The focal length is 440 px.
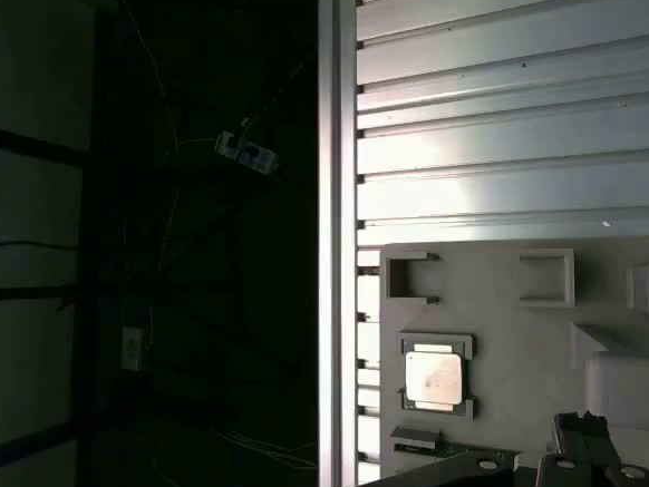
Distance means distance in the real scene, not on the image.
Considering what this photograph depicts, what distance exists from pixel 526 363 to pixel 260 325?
0.987m

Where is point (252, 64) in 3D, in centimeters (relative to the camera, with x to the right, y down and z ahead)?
(-20.5, -51.1, 127.9)

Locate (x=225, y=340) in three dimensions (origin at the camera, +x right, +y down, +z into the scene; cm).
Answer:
(-28.2, 27.8, 125.5)

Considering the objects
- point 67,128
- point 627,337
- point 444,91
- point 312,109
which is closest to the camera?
point 627,337

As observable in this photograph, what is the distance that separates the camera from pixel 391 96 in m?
0.341

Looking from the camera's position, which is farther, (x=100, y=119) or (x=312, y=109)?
(x=100, y=119)

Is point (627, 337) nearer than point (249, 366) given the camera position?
Yes

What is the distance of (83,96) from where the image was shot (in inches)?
58.42

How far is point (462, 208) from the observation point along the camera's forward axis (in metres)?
0.317

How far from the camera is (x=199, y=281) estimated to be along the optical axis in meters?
1.305

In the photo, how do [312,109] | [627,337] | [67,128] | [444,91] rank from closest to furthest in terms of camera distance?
[627,337]
[444,91]
[312,109]
[67,128]

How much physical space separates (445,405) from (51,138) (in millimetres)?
1516

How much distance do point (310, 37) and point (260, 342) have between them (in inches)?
33.16

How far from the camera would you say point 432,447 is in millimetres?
282

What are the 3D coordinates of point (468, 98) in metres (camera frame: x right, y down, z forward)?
(0.105, -0.105, 0.323)

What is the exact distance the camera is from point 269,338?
119.7cm

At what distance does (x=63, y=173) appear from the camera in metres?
1.458

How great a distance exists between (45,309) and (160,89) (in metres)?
0.774

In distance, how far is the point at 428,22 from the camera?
33.8cm

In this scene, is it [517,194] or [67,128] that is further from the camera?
[67,128]

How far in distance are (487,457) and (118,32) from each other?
171.0 centimetres

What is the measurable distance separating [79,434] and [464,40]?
5.295 ft

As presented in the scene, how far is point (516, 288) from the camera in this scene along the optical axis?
11.45 inches
